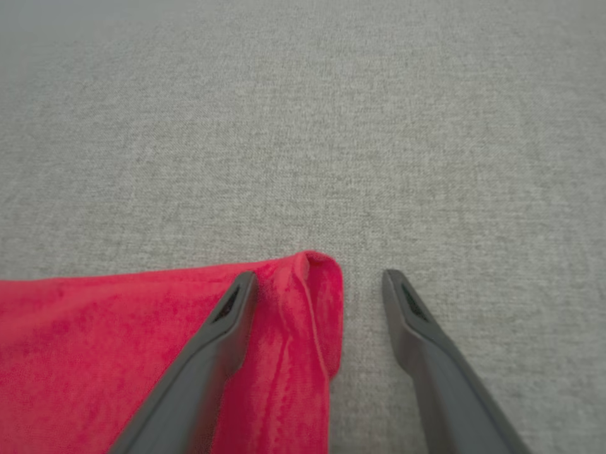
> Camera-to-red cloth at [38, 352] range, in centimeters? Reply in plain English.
It's 9.5 centimeters away.
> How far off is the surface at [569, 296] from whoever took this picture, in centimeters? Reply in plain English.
Roughly 8.7 centimeters.
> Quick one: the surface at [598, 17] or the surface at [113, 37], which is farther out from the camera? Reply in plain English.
The surface at [113, 37] sits farther back.
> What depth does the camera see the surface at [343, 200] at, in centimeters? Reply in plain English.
The camera is 11.4 centimeters from the surface at [343, 200].
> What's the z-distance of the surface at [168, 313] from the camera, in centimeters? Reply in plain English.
Estimated at 9.7 centimeters.
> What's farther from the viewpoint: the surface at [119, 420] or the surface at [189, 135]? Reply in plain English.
The more distant is the surface at [189, 135].
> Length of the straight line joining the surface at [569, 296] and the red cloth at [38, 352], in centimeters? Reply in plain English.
About 16.4 centimeters.
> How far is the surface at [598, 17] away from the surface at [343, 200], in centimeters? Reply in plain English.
Roughly 18.1 centimeters.
